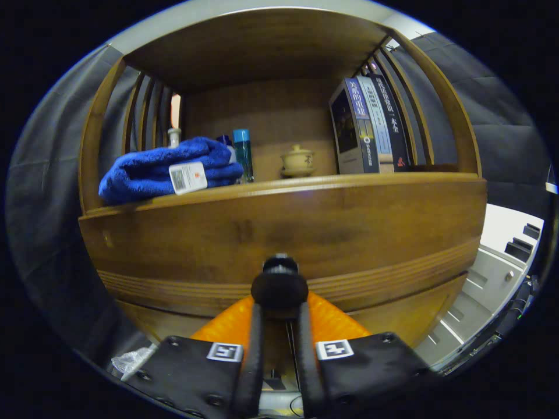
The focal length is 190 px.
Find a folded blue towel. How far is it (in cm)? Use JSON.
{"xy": [159, 169], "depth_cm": 17.5}
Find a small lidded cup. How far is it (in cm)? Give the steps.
Position in the image: (297, 161)
Edge pixels: (282, 162), (312, 159)
Span in pixels = √((312 − 282)² + (162 − 159)²) = 30 px
True span ≈ 6.9 cm
Distance from the camera = focal length × true span ÷ span in pixels = 190 × 6.9 ÷ 30 = 43.7 cm
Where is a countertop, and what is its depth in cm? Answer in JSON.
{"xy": [380, 178], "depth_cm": 15.0}
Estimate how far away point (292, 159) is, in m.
0.415
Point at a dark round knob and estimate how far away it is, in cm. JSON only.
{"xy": [279, 286], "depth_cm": 11.2}
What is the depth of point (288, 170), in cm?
43.1
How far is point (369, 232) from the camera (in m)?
0.156
